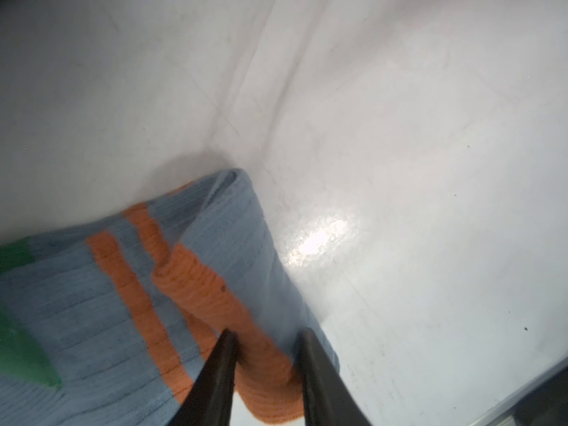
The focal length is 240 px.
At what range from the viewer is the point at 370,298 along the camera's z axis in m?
0.130

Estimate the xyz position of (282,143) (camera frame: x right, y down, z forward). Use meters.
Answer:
(-0.001, -0.028, 0.102)

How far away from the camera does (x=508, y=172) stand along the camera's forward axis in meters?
0.131

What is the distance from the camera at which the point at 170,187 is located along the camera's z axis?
96mm

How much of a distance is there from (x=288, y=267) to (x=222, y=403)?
0.187 ft

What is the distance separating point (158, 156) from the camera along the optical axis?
0.093 meters

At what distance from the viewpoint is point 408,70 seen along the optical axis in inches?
4.22

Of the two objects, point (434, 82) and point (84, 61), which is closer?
point (84, 61)

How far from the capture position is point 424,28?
10.5cm

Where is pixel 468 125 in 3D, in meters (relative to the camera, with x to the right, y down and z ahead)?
(0.088, -0.039, 0.120)

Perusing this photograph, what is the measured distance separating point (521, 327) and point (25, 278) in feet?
0.841

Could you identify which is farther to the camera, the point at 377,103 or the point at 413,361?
the point at 413,361

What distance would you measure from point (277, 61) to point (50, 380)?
0.484 feet

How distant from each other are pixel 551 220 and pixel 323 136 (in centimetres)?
14.3

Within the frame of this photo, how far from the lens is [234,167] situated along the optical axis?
100 millimetres

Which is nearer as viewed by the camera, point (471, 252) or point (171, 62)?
point (171, 62)

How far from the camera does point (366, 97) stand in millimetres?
106

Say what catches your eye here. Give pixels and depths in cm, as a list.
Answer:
- socks (108,313): 9.2 cm
